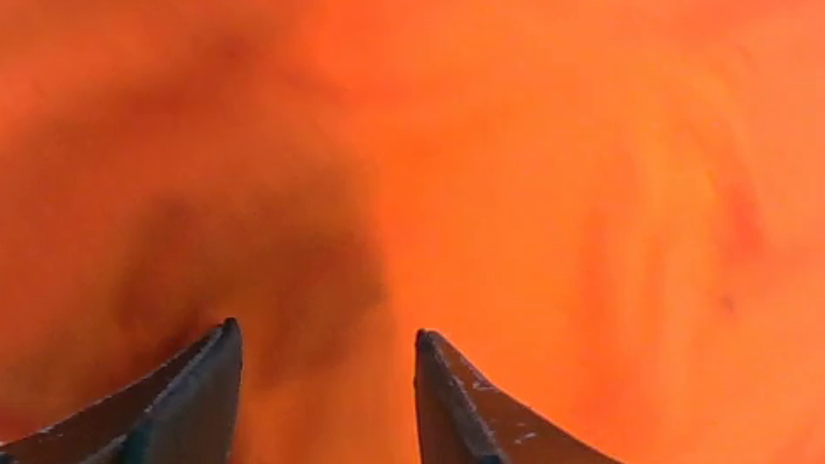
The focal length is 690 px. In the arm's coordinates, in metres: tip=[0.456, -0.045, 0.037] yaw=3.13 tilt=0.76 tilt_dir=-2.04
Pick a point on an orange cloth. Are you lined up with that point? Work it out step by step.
Orange cloth: at (562, 105)
Spot straight below the gripper: (303, 323)
Error right in the image ~ 0.076 m
Error up in the image ~ 0.052 m
Image right, in the arm's axes = (cos(yaw), sin(yaw)) = (cos(3.13), sin(3.13)) = (-1.000, 0.012)
Image up, in the arm's axes = (-sin(yaw), cos(yaw)) = (-0.012, -1.000)
Move = error right * image right + error up * image up = 0.076 * (-1.000, 0.012) + 0.052 * (-0.012, -1.000) = (-0.077, -0.051) m
New position = tip + move = (0.456, -0.045) + (-0.077, -0.051) = (0.379, -0.096) m
Length of the move = sqrt((-0.077)**2 + (-0.051)**2) = 0.092 m
Lined up (within 0.02 m)? 0.092 >= 0.02, so no
